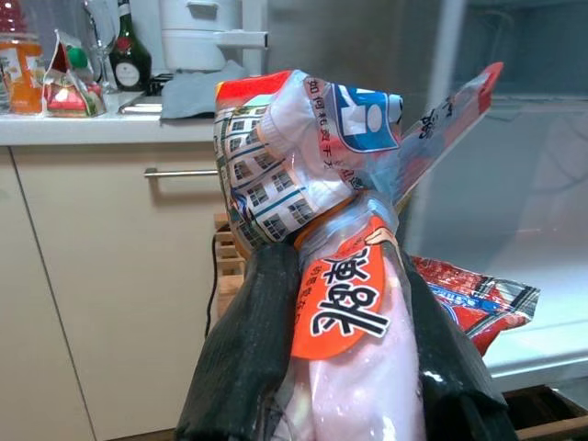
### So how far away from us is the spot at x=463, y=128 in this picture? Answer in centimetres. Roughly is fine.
~10 cm

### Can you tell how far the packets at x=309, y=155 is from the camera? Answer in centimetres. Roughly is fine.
~8 cm

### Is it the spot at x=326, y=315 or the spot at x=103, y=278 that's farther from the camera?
The spot at x=103, y=278

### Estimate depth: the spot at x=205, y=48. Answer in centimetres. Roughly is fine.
~82 cm

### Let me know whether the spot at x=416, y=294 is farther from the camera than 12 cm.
No

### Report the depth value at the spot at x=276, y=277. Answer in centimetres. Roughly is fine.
~7 cm

